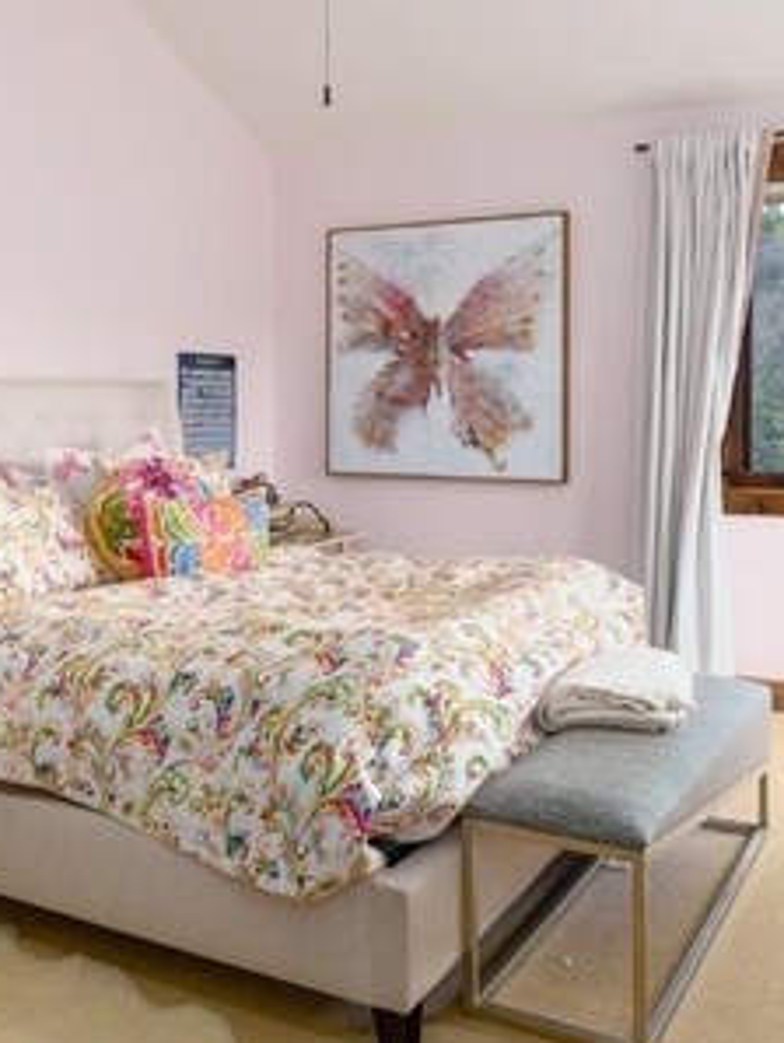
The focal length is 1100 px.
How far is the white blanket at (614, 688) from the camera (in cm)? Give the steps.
Opposite edges: (538, 700), (692, 699)
Actual size: about 34.4 cm
Apparent size = sqrt((692 - 538)^2 + (700 - 699)^2) = 154 px
Distance = focal length * actual size / apparent size = 1100 * 34.4 / 154 = 245.7 cm
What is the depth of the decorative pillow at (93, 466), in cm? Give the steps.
Opposite edges: (43, 472), (170, 450)
Actual size: about 40.8 cm
Apparent size = sqrt((170 - 43)^2 + (472 - 450)^2) = 129 px
Distance = focal length * actual size / apparent size = 1100 * 40.8 / 129 = 347.9 cm
